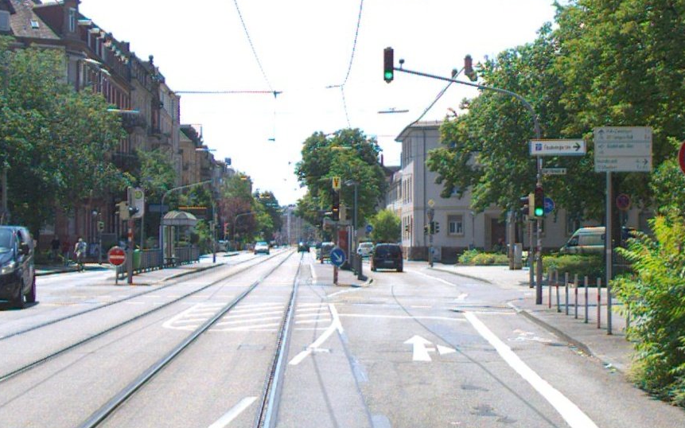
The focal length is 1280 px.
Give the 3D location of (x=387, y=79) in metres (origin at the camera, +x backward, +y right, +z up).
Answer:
(-34.25, 1.19, 3.40)

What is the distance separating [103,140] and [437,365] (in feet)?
209

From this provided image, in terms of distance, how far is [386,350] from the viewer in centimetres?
1915

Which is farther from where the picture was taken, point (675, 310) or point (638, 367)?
point (638, 367)

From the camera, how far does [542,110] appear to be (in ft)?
170

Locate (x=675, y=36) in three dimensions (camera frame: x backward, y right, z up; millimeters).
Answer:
(-39408, 10277, 5224)

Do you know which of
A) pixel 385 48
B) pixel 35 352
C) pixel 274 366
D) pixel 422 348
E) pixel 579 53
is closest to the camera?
pixel 274 366

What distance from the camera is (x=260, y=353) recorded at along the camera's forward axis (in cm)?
1783

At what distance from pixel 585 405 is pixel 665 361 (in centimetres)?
195

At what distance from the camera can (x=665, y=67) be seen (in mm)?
39782

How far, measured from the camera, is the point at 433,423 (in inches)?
438

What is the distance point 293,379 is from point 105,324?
35.1ft

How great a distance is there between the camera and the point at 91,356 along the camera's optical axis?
1750cm

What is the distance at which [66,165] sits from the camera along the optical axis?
255 ft

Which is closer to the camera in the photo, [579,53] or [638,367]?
[638,367]

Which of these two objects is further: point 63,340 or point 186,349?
point 63,340

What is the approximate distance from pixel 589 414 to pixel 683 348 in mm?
2663

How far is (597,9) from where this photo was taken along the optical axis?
139ft

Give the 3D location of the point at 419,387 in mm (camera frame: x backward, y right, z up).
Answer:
(-14100, 851, -1816)

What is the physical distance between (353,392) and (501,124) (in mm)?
41300

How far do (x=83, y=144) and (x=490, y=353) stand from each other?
62351 millimetres

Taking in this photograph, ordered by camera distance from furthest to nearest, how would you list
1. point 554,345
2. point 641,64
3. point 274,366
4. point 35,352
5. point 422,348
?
point 641,64 → point 554,345 → point 422,348 → point 35,352 → point 274,366

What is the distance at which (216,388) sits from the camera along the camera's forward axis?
13.5 m
